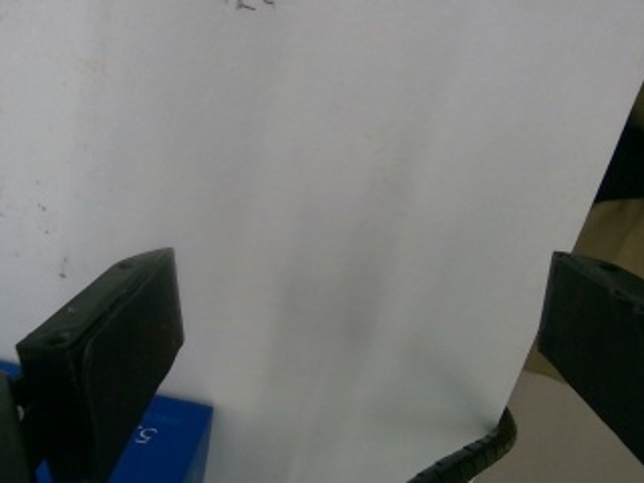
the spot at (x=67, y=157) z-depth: 19 centimeters.
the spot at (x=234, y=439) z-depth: 22 centimeters.
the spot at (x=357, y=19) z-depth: 17 centimeters.
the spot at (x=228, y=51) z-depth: 18 centimeters.
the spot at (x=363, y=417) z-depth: 22 centimeters.
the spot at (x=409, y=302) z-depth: 20 centimeters.
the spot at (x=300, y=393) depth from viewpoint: 22 centimeters.
